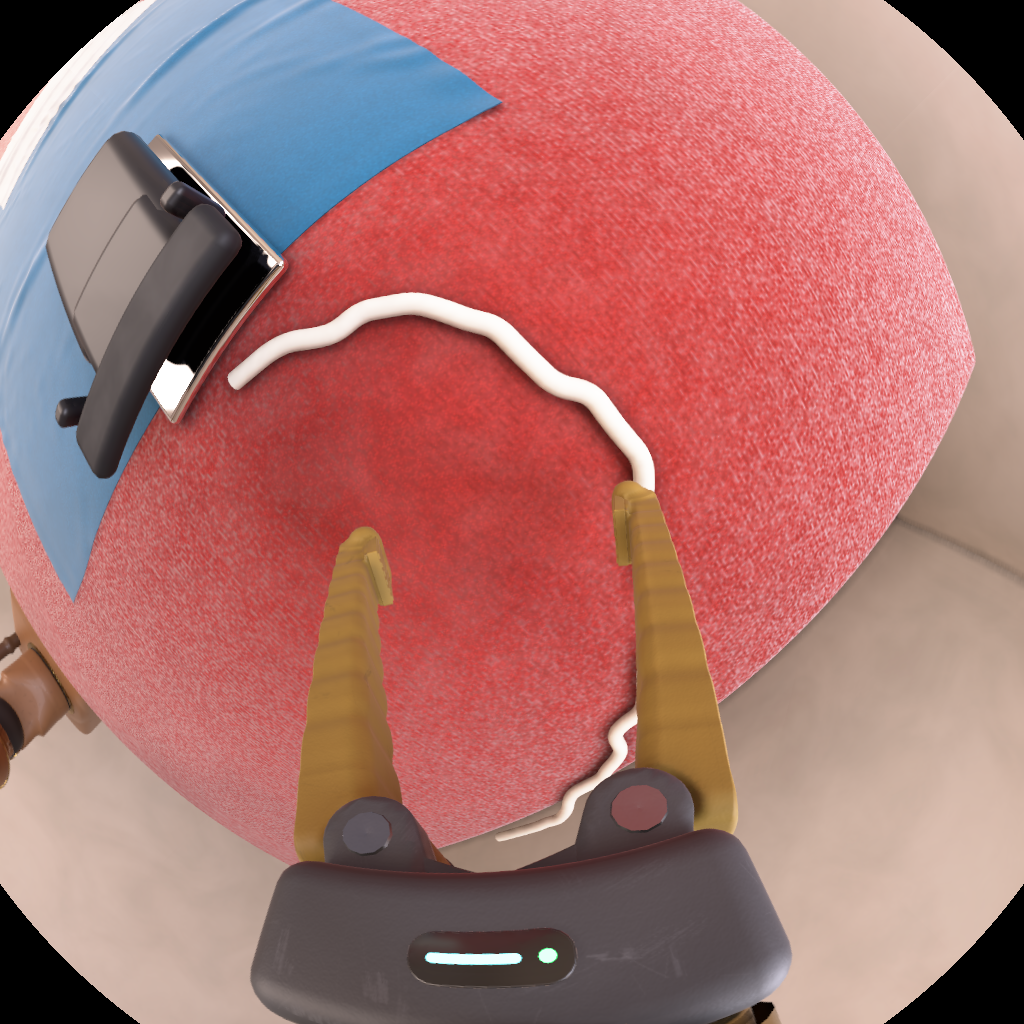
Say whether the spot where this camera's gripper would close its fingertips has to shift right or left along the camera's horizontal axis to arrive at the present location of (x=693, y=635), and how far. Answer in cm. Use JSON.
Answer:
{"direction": "right", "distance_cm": 5.6}

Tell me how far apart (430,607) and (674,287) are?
1.035ft

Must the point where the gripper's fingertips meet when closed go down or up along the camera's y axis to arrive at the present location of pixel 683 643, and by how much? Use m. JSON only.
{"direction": "down", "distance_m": 0.020}

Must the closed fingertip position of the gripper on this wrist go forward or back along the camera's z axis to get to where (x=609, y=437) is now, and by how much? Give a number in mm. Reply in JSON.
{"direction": "forward", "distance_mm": 32}

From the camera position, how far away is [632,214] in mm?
216

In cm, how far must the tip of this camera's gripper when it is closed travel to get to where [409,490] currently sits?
8.1

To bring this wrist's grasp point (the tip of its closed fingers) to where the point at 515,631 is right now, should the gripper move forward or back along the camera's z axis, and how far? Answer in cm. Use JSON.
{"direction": "forward", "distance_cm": 7.3}

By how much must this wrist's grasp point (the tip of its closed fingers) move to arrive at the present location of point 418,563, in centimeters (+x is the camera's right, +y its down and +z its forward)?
(-6.3, 2.6, 5.2)

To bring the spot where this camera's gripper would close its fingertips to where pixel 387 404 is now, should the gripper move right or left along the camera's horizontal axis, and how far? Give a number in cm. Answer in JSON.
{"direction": "left", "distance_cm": 7.9}

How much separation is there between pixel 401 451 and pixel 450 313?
102 mm

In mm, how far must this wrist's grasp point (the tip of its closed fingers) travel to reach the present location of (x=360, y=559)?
84

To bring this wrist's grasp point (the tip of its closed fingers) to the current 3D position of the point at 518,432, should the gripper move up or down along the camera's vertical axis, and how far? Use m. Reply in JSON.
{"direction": "up", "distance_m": 0.069}

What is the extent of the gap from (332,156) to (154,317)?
7.95 inches

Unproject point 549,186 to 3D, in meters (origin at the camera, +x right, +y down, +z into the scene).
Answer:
(0.028, -0.240, 0.209)

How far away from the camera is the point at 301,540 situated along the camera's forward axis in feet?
0.906

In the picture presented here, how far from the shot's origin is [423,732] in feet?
1.112

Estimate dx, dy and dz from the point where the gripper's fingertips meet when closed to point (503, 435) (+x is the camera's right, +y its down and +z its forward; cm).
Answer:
(0.3, -6.7, 2.9)

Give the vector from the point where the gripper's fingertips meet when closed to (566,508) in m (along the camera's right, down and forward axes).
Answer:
(0.049, -0.016, 0.045)

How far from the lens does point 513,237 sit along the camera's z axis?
0.726ft

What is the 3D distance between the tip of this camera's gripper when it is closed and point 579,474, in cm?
8.0
